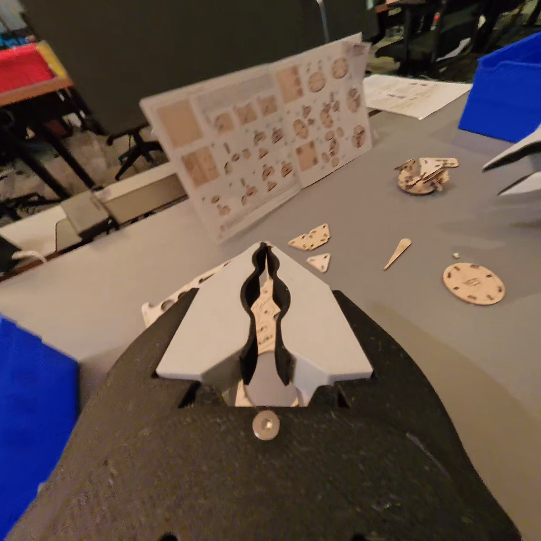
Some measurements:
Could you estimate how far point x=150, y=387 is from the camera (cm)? 6.1 centimeters
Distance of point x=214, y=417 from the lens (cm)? 5.1 centimeters
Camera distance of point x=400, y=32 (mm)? 3178 millimeters
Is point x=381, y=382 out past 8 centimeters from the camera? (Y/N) N
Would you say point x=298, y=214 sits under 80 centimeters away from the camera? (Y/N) Y
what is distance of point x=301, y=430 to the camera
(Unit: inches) 1.9 inches
